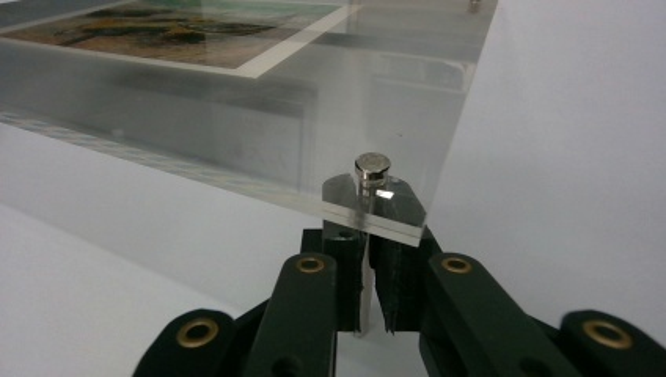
farther from viewpoint the surface at (x=467, y=145) vs the surface at (x=556, y=357)	the surface at (x=467, y=145)
d(the surface at (x=467, y=145), the surface at (x=605, y=101))	0.077 m
more distant: the surface at (x=294, y=270) or the surface at (x=520, y=107)	the surface at (x=520, y=107)
foreground pick, the surface at (x=605, y=101) vs the surface at (x=487, y=231)	the surface at (x=487, y=231)
viewer distance to the surface at (x=602, y=80)	0.180 m
3D distance between the surface at (x=487, y=231) and the surface at (x=294, y=270)	0.095 m
